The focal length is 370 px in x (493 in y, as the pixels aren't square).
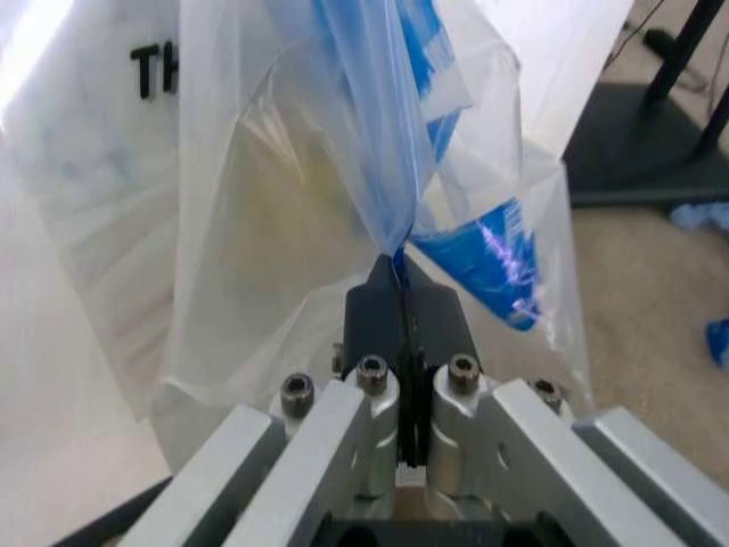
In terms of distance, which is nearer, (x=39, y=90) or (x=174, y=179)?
(x=39, y=90)

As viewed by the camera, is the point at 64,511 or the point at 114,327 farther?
the point at 64,511

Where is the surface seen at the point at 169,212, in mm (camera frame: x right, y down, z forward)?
(-145, -36, 277)

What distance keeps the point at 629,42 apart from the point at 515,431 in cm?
205.2

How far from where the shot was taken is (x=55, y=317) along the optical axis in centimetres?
29.2

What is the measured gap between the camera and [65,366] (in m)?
0.323

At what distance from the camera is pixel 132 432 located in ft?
1.382

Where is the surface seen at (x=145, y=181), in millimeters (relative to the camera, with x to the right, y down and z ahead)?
(-148, -48, 250)

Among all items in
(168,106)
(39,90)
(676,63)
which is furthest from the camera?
(676,63)

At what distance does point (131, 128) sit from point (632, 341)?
3.099 feet

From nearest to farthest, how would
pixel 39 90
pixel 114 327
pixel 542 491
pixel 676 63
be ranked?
pixel 542 491 < pixel 39 90 < pixel 114 327 < pixel 676 63

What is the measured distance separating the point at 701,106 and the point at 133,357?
1.839m

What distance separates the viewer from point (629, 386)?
739 millimetres

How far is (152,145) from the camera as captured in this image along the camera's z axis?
24.0 cm

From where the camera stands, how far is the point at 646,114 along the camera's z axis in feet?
3.803

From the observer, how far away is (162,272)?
30.0 cm

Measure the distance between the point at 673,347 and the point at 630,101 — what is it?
27.70 inches

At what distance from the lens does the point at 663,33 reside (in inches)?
61.58

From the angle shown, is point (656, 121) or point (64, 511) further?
point (656, 121)

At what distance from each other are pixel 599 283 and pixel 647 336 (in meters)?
0.128

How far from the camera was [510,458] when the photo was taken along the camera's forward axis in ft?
0.234

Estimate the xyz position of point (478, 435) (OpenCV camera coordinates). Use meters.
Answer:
(0.025, 0.026, 0.080)

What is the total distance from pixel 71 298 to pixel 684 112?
1.612 m
